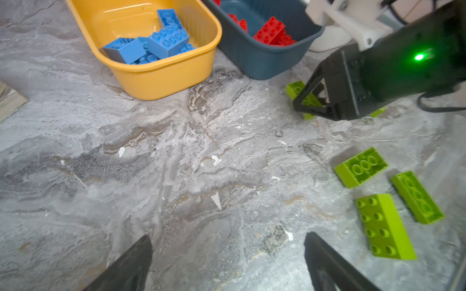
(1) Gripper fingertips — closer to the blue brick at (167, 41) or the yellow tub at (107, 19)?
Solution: The blue brick, it's closer.
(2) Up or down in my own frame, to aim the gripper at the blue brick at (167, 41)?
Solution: In gripper coordinates, the vertical direction toward the blue brick at (167, 41) is up.
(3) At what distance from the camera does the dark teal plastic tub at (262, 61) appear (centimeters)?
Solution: 24.7 centimeters, roughly.
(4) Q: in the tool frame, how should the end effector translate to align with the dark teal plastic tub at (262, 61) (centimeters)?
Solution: Jog 5.5 centimeters right and 8.9 centimeters up.
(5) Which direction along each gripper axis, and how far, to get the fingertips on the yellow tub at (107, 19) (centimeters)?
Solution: The gripper should go 21.4 centimeters left, 15.2 centimeters up and 30.5 centimeters forward.
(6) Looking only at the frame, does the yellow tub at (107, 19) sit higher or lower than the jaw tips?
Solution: The yellow tub at (107, 19) is higher in the frame.
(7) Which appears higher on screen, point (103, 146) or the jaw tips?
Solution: In the 2D image, point (103, 146) appears higher than the jaw tips.
